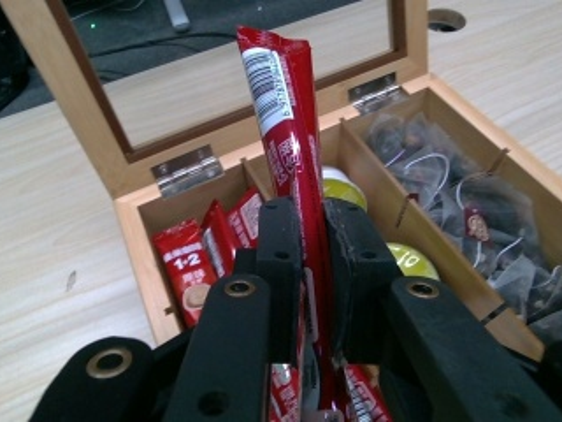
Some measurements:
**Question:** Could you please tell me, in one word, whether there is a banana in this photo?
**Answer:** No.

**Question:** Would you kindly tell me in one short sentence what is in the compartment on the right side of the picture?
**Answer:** It holds what look like tea bags with strings, in clear wrappers.

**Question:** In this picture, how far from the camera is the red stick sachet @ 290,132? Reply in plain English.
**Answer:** 11.0 centimeters, roughly.

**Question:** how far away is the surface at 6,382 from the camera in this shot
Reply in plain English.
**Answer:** Close to 23.6 centimeters.

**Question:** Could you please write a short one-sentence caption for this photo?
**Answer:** A black gripper holds a red stick packet above an open wooden box of drink supplies.

